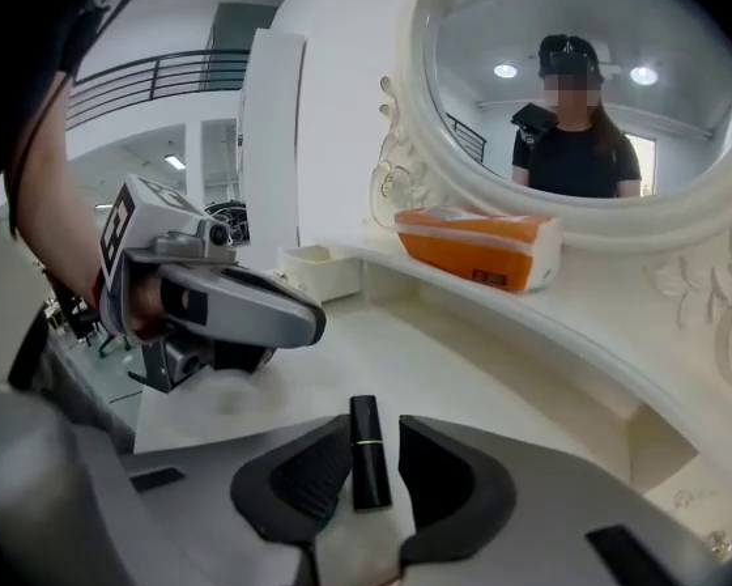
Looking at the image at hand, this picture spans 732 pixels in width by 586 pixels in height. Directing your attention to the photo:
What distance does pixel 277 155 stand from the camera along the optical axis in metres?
0.832

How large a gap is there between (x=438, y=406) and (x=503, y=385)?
78 millimetres

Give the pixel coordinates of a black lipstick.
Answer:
(369, 451)

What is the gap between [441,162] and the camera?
244 mm

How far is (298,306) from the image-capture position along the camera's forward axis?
0.109 metres

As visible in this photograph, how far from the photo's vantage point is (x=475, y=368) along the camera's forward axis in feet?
0.592

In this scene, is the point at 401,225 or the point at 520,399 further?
the point at 401,225

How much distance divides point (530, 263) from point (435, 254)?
8.3 centimetres

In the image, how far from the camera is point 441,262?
0.175 meters

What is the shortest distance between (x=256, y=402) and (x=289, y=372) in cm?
4.2

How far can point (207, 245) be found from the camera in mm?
134

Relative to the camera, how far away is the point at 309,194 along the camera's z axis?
816mm

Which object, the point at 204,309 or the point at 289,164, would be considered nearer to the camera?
the point at 204,309

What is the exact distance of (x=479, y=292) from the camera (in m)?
0.140

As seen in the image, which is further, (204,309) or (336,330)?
(336,330)

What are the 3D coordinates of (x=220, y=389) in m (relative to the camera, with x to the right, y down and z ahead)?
(-0.136, 0.084, 0.147)

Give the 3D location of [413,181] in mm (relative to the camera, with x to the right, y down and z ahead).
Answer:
(77, -189, 309)

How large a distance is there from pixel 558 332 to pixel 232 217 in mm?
1295
